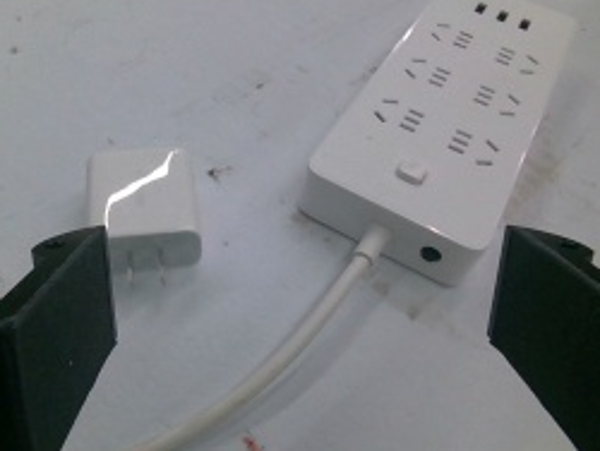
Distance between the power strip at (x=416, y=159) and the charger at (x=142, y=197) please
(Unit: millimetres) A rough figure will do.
126 mm
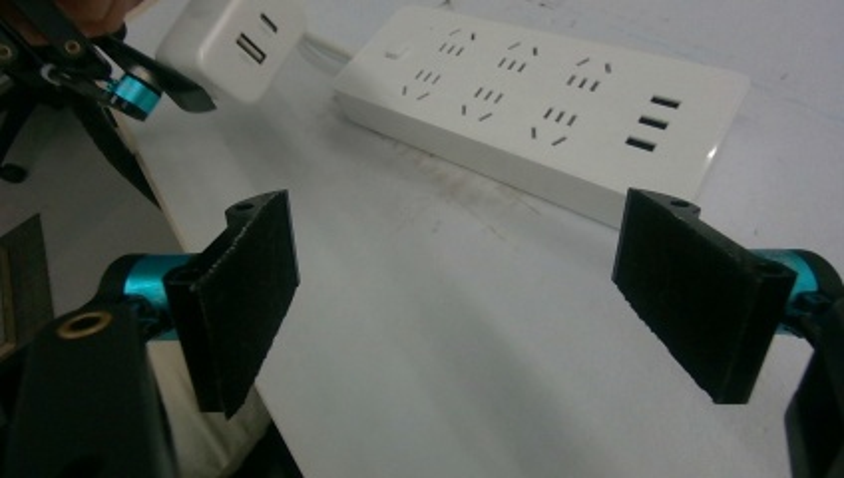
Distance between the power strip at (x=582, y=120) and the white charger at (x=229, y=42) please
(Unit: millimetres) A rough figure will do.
159 mm
